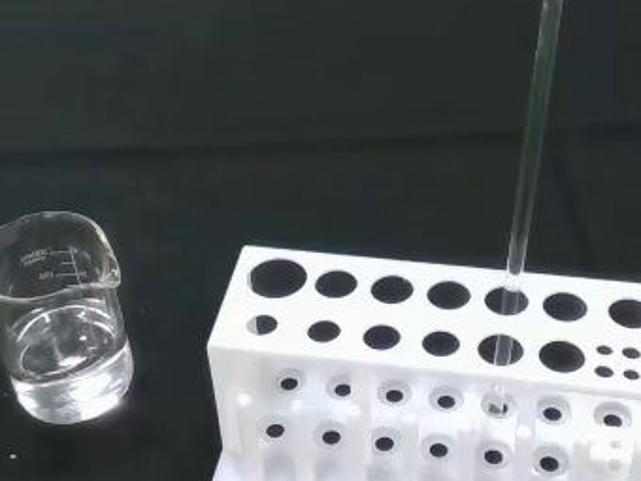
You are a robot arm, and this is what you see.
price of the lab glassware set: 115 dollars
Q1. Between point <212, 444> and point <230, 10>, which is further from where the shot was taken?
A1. point <230, 10>

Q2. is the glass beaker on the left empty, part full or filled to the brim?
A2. It's part full of a clear liquid.

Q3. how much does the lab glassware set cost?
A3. The lab glassware set costs 115 dollars.

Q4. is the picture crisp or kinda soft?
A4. It's a bit soft and low-res, though the main objects are still easy to make out.

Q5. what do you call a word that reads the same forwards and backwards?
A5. It's called a palindrome.

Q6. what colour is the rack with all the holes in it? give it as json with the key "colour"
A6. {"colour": "white"}

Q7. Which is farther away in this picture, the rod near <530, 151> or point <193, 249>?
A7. point <193, 249>

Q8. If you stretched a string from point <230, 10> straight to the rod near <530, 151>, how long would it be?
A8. 48.3 cm

